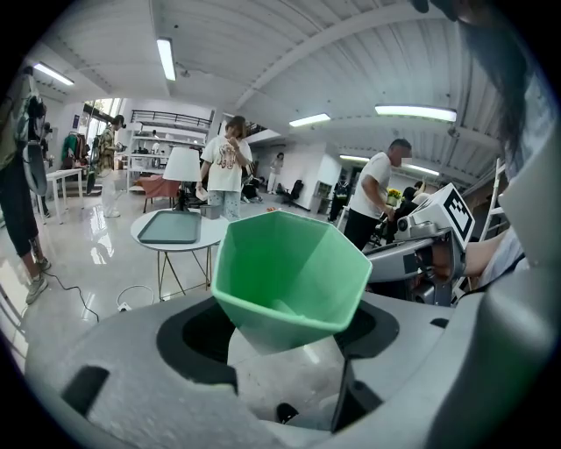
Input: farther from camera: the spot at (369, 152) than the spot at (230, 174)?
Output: Yes.
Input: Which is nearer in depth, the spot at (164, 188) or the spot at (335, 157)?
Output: The spot at (164, 188).
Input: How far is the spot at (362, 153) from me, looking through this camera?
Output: 3.97 m.
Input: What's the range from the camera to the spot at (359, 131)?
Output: 2.79 m.
